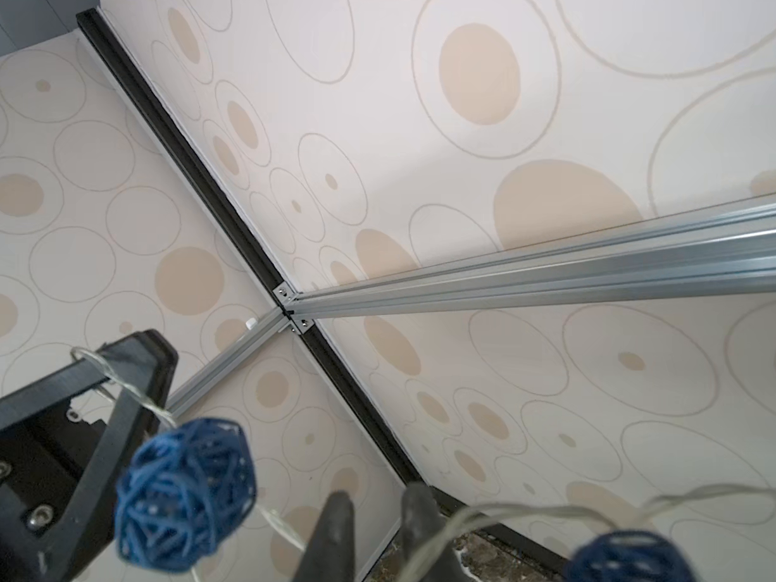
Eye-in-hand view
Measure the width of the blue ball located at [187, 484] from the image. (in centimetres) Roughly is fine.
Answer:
Just about 3 cm.
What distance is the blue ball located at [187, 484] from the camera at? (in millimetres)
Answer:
Looks like 95 mm.
